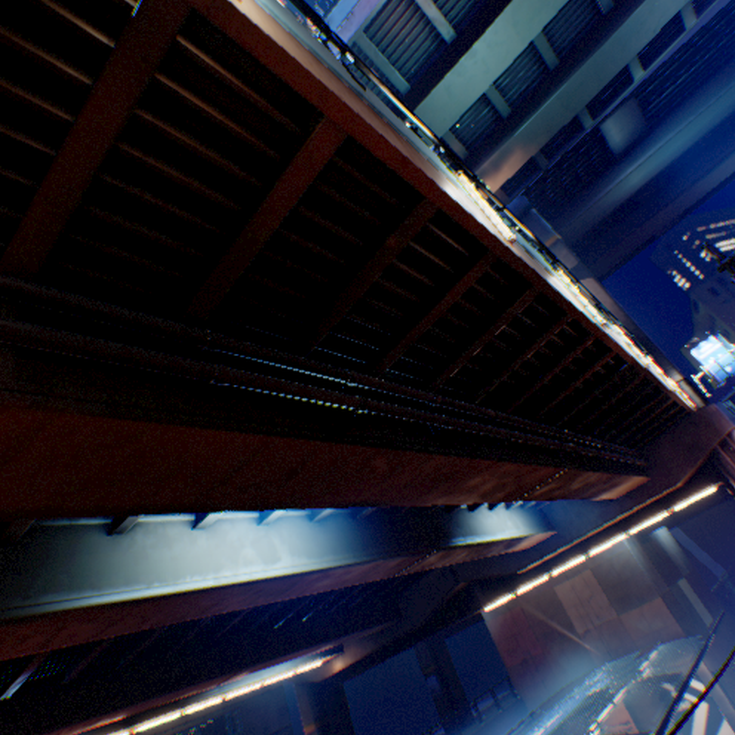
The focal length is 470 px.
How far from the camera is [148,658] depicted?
19.3 meters

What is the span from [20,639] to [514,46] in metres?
24.1

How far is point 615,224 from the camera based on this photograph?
36.2 metres

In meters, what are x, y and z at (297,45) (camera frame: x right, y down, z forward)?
(-0.72, -3.36, 4.74)

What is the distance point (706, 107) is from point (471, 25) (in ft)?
61.6

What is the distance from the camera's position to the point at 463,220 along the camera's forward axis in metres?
6.40

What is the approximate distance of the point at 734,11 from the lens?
24.3 metres

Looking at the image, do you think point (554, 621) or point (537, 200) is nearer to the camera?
point (537, 200)

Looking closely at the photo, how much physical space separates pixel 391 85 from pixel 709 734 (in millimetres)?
37509

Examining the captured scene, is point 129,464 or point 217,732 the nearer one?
point 129,464

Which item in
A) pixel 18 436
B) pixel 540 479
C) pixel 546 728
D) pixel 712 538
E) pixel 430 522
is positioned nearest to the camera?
pixel 18 436

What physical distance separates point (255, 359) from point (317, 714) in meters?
35.8

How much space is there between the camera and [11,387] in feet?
14.0

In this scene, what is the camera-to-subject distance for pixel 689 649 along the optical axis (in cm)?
2836

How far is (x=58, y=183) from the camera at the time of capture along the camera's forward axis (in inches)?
163

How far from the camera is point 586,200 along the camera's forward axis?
31.2 m

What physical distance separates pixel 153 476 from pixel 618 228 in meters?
39.4

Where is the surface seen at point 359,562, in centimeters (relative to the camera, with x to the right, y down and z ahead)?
(-19, 546, 1386)

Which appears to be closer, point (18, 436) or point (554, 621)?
point (18, 436)

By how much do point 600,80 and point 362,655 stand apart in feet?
116

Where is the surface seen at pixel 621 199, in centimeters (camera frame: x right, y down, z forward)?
(1774, -1176, 3153)

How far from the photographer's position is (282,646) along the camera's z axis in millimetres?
23290

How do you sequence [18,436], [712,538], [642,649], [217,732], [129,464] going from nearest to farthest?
[18,436], [129,464], [642,649], [217,732], [712,538]
